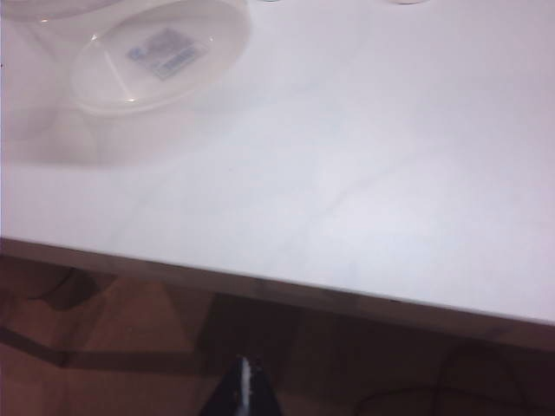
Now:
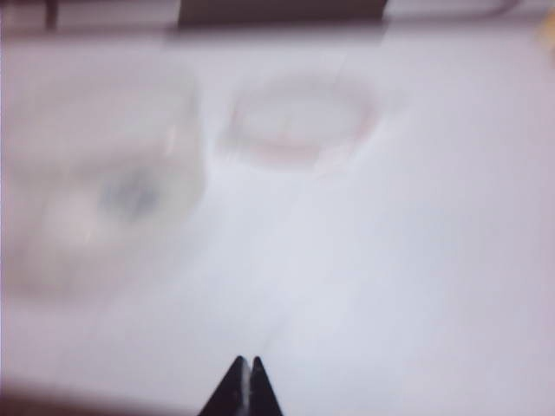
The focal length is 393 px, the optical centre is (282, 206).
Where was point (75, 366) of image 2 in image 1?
[110, 251]
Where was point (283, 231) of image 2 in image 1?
[342, 94]
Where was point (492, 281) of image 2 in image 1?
out of view
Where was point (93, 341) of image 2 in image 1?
[128, 226]
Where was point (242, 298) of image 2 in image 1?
[294, 174]
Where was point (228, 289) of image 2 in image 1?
[277, 164]
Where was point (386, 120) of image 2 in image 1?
out of view
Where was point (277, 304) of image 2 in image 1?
[339, 180]
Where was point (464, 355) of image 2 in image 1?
out of view
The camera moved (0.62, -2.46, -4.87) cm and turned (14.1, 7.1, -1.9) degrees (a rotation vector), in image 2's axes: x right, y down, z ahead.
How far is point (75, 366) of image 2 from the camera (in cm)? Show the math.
In image 1: (110, 251)
Lens distortion: small
Without the rotation = (110, 251) rotated by (-14.1, -7.1, 1.9) degrees = (32, 353)
Parallax in x = 32 − 75 = -43 px
Pixels from centre = 32 − 282 = -250 px
Depth = (focal length × move right − pixels from centre × move ahead) / parallax = (393 × 0.62 − (-250) × (-4.87)) / (-43) = (243.66 − 1217.5) / (-43) = -973.84 / (-43) = 22.6 cm
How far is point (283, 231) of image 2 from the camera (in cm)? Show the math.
In image 1: (342, 94)
Lens distortion: small
Without the rotation = (342, 94) rotated by (-14.1, -7.1, 1.9) degrees = (293, 196)
Parallax in y = 196 − 231 = -35 px
Pixels from centre = 196 − 206 = -10 px
Depth = (focal length × move down − pixels from centre × move ahead) / parallax = (393 × (-2.46) − (-10) × (-4.87)) / (-35) = (-966.78 − 48.7) / (-35) = -1015.48 / (-35) = 29.0 cm
